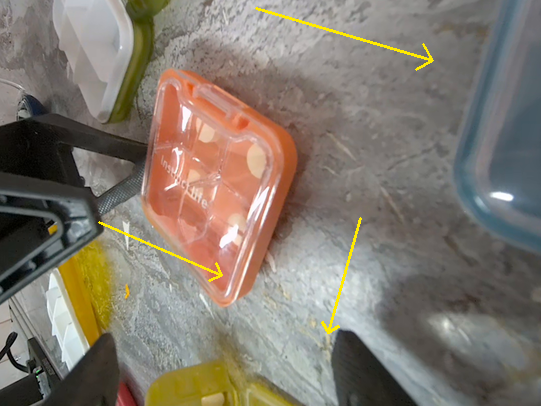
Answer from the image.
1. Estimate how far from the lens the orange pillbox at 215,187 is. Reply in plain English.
About 0.129 m from the camera.
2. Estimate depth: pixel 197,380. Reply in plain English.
Around 0.158 m.
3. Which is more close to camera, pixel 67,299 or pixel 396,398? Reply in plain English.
Closer: pixel 396,398
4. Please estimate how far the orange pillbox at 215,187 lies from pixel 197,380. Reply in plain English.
Close to 0.085 m.
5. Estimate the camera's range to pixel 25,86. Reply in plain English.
Approximately 0.326 m.
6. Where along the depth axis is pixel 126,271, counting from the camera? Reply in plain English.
Depth: 0.231 m.
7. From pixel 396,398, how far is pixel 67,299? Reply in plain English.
~0.301 m
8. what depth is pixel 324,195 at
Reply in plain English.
Approximately 0.115 m.
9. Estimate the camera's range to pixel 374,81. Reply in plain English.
Somewhere near 0.096 m.
